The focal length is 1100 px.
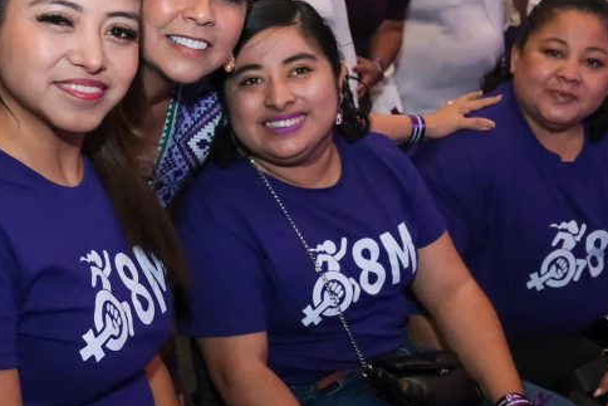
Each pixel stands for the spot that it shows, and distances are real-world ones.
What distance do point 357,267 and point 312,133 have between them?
268mm

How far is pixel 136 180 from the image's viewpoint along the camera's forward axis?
170 cm

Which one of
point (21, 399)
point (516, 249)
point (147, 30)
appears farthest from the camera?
point (516, 249)

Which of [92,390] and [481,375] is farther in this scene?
[481,375]

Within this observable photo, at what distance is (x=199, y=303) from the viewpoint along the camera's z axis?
6.45ft

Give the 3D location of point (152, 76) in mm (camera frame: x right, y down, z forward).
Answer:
(-276, -232, 1989)

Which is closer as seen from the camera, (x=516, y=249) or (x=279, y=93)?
(x=279, y=93)

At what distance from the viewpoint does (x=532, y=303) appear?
100 inches

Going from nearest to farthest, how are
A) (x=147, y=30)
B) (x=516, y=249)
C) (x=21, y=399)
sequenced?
(x=21, y=399), (x=147, y=30), (x=516, y=249)

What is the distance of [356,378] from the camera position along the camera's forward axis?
6.93 ft

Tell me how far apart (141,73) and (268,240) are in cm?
38

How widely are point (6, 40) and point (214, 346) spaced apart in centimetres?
70

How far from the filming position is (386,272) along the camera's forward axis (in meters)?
2.16

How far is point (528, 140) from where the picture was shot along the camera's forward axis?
263 cm

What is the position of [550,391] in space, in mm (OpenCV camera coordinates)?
(516, 397, 2382)

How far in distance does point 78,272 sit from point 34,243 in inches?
3.0

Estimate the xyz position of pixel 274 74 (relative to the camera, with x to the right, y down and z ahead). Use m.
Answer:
(-0.06, -0.25, 2.11)

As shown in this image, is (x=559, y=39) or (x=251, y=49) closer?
(x=251, y=49)

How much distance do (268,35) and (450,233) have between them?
2.30ft

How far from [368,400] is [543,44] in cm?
106

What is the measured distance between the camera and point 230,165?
2131 mm

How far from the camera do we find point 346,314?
211 centimetres

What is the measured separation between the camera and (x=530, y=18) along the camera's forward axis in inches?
109
